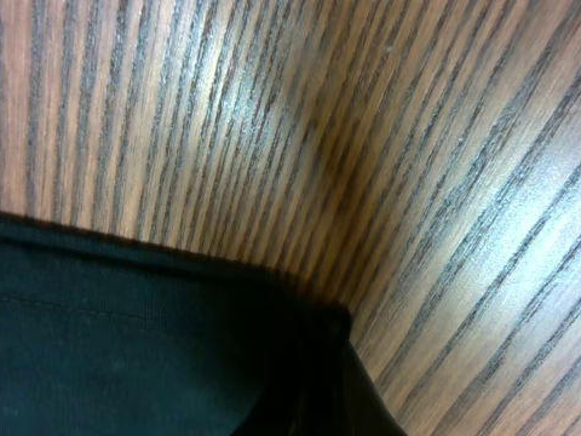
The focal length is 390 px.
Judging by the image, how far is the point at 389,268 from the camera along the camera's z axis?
0.278 feet

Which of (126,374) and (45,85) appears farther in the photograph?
(126,374)

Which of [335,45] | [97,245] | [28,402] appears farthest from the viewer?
[28,402]

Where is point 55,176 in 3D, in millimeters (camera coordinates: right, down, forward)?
(-49, -9, 86)

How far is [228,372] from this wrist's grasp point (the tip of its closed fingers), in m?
0.023

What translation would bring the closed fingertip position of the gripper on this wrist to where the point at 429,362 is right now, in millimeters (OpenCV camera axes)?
(27, 1, -1)

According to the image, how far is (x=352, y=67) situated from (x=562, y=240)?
56 mm

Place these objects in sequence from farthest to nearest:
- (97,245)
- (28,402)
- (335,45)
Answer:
1. (28,402)
2. (97,245)
3. (335,45)

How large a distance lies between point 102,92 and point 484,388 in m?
0.109

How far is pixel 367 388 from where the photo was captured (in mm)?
66

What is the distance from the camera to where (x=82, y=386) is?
0.358 ft

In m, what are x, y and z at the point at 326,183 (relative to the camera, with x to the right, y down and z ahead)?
(0.007, -0.007, 0.079)

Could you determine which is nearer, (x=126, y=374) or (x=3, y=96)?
(x=3, y=96)

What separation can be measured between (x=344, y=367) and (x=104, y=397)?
0.073 meters

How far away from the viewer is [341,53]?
6.9 cm

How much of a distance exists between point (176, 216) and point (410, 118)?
0.052m

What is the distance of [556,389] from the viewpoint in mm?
93

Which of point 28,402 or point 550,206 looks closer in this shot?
point 550,206

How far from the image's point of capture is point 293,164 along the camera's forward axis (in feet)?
0.255

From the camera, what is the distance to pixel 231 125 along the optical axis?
0.077m

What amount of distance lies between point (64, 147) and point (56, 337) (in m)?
0.050

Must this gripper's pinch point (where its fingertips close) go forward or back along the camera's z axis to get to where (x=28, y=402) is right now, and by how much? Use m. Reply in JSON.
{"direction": "forward", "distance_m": 0.019}

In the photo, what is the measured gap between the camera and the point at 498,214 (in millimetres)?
77

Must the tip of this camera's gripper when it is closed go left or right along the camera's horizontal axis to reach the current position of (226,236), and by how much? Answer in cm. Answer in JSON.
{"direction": "left", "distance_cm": 2.0}

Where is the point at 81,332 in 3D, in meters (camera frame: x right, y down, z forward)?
(-0.051, 0.028, 0.100)

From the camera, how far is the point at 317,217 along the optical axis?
0.082 meters

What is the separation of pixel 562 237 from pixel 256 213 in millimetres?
64
